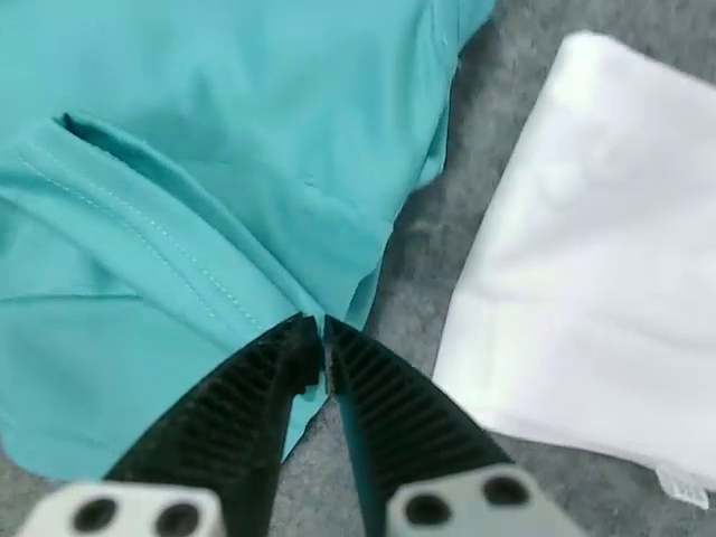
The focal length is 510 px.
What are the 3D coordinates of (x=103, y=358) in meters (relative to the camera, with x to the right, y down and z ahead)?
(-0.088, 0.034, 0.181)

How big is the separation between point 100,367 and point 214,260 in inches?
2.52

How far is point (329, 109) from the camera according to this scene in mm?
172

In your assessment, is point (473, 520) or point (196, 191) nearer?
point (473, 520)

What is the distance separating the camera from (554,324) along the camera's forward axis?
180 millimetres

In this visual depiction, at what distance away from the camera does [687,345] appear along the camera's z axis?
0.613 feet

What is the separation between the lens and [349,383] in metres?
0.11

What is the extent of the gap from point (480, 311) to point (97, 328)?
5.33 inches

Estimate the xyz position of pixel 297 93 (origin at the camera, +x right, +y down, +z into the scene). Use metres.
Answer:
(-0.018, -0.057, 0.172)

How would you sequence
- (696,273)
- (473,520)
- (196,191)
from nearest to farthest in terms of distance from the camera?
(473,520) → (196,191) → (696,273)

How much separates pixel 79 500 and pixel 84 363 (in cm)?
12.1

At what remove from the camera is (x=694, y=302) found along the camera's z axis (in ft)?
0.61

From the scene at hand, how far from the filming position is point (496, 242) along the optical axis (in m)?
0.18

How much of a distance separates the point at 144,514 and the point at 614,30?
0.21m

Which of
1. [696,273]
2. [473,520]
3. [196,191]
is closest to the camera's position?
[473,520]

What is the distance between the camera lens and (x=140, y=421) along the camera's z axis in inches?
7.18

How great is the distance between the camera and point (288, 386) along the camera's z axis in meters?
0.11

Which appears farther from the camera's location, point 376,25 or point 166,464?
point 376,25

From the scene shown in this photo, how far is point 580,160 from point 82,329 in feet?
0.60

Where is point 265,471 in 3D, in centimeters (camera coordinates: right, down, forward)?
(-1.5, 3.7, 8.9)

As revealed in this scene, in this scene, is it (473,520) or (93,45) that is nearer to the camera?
(473,520)

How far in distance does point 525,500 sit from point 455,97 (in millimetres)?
146

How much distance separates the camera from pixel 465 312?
18.4 centimetres
